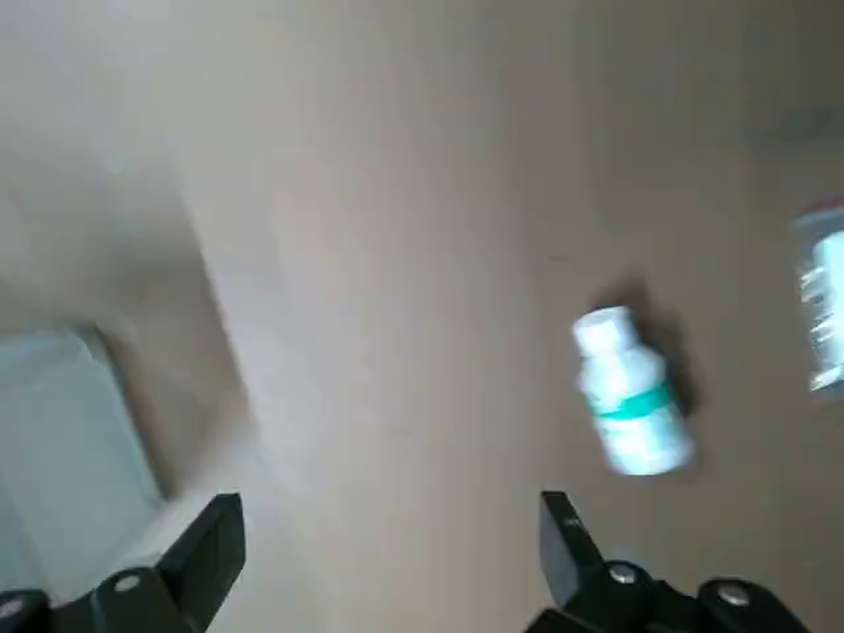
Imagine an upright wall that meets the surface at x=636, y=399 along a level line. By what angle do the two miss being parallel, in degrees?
84
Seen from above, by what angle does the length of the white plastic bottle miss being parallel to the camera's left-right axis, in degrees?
62
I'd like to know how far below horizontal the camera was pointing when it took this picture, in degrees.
74
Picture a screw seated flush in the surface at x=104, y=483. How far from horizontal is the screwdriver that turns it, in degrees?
0
